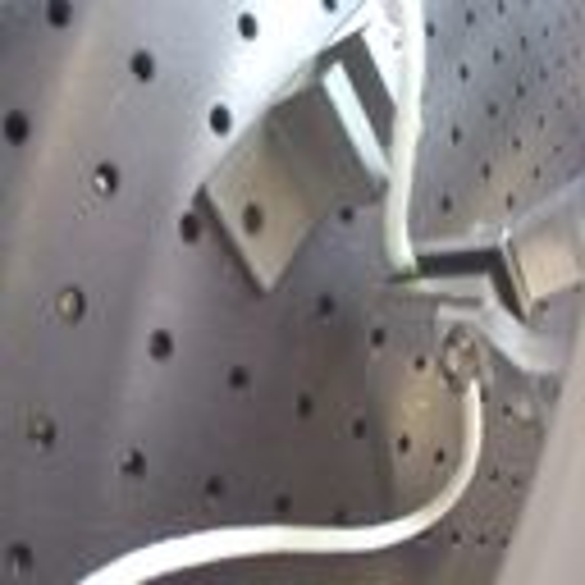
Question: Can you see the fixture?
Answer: yes

